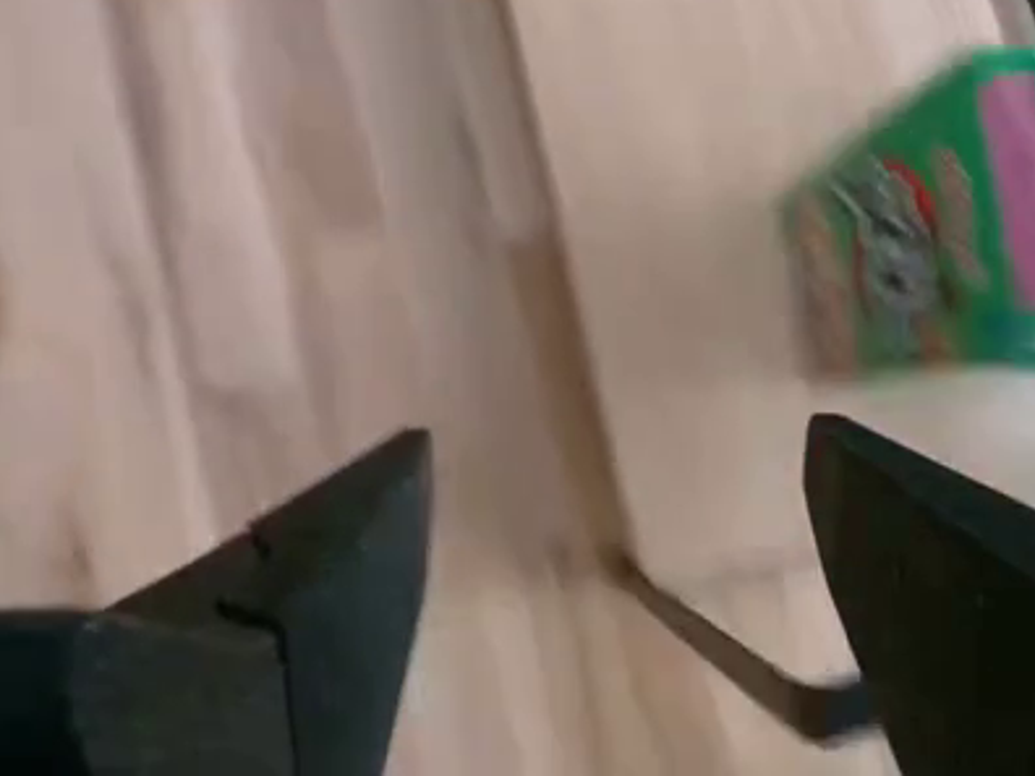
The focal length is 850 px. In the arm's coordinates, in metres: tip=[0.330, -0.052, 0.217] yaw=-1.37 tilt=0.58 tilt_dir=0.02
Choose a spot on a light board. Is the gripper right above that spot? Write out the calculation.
Light board: pixel (743, 228)
Going straight down, the gripper lands at: (510, 476)
Offset right in the picture ≈ 0.082 m
Offset up in the picture ≈ 0.092 m
Picture right, in the arm's axes = (cos(yaw), sin(yaw)) = (cos(-1.37), sin(-1.37)) = (0.199, -0.980)
Picture up, in the arm's axes = (-sin(yaw), cos(yaw)) = (0.980, 0.199)
Move = offset right × picture right + offset up × picture up = 0.082 × (0.199, -0.980) + 0.092 × (0.980, 0.199) = (0.106, -0.062) m
Goal = tip + move = (0.330, -0.052) + (0.106, -0.062) = (0.436, -0.114) m
Distance to move = √(0.106² + (-0.062)²) = 0.123 m
Lined up (within 0.02 m)? 0.123 ≥ 0.02, so no
